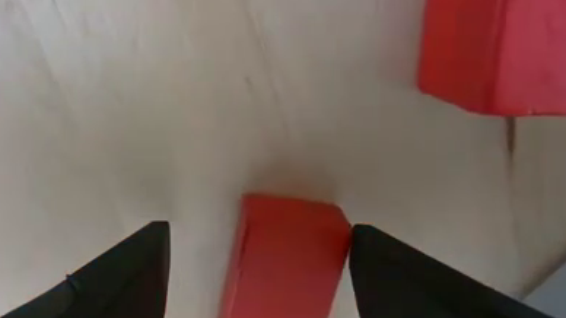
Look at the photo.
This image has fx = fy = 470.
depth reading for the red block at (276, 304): 4.5 in.
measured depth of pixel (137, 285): 3.0 in.
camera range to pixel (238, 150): 4.8 in.
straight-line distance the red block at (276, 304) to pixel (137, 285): 1.8 in.
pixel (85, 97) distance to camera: 4.4 in.
